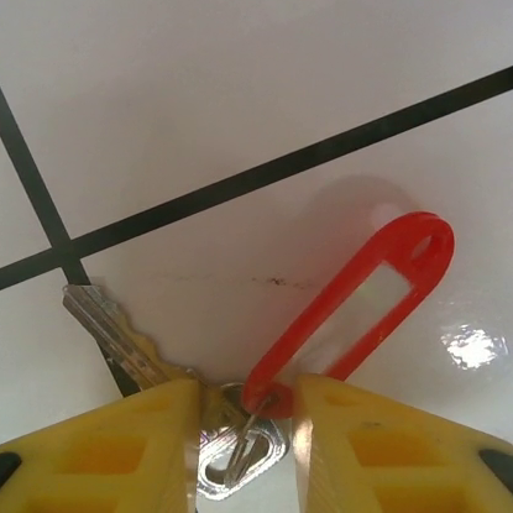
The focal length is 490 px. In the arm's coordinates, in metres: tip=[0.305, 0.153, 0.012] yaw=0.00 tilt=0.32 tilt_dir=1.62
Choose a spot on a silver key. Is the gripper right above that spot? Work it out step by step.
Silver key: at (114, 341)
Where the gripper would land: (246, 392)
Error right in the image: about -0.025 m
Error up in the image: about 0.012 m
Image right, in the arm's axes = (cos(yaw), sin(yaw)) = (cos(0.00), sin(0.00)) = (1.000, 0.000)
Image up, in the arm's axes = (-sin(yaw), cos(yaw)) = (0.000, 1.000)
Move = error right * image right + error up * image up = -0.025 * (1.000, 0.000) + 0.012 * (0.000, 1.000) = (-0.025, 0.012) m
New position = tip + move = (0.305, 0.153) + (-0.025, 0.012) = (0.280, 0.165) m
Length of the move = sqrt((-0.025)^2 + 0.012^2) = 0.028 m
Lined up (within 0.02 m)? 0.028 >= 0.02, so no
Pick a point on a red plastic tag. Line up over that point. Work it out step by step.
Red plastic tag: at (352, 309)
Where the gripper would land: (246, 392)
Error right in the image: about 0.021 m
Error up in the image: about 0.017 m
Image right, in the arm's axes = (cos(yaw), sin(yaw)) = (cos(0.00), sin(0.00)) = (1.000, 0.000)
Image up, in the arm's axes = (-sin(yaw), cos(yaw)) = (0.000, 1.000)
Move = error right * image right + error up * image up = 0.021 * (1.000, 0.000) + 0.017 * (0.000, 1.000) = (0.021, 0.017) m
New position = tip + move = (0.305, 0.153) + (0.021, 0.017) = (0.326, 0.170) m
Length of the move = sqrt(0.021^2 + 0.017^2) = 0.027 m
Lined up before the move (within 0.02 m)? 0.027 >= 0.02, so no
